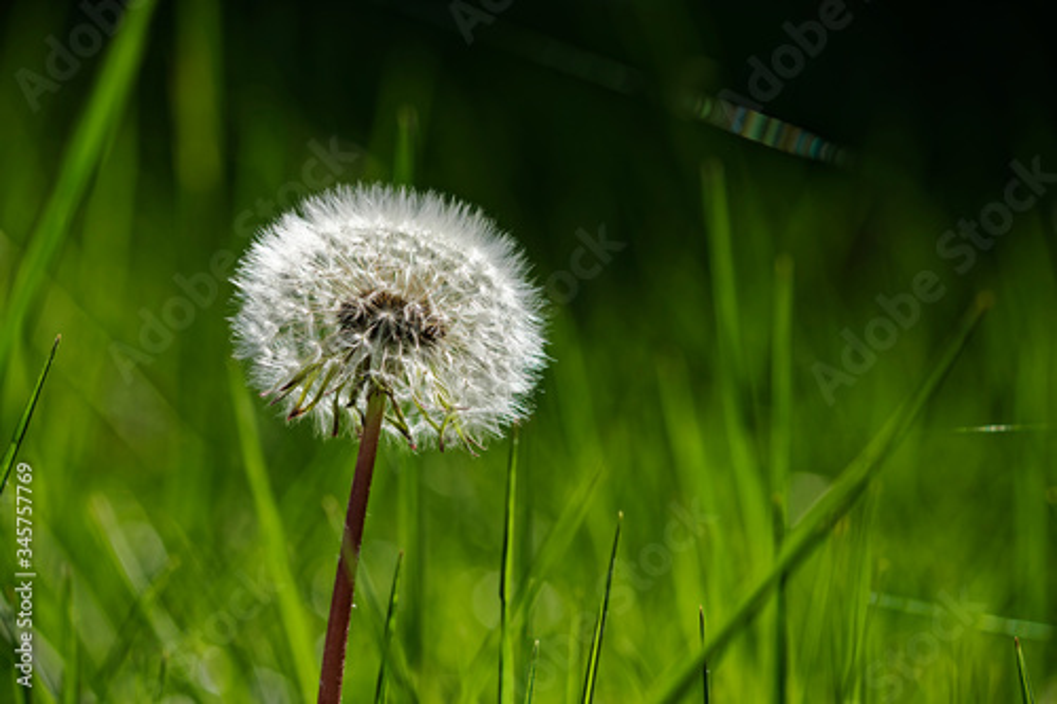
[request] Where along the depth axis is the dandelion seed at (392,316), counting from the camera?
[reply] approximately 0.23 m
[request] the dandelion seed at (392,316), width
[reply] approximately 0.05 m
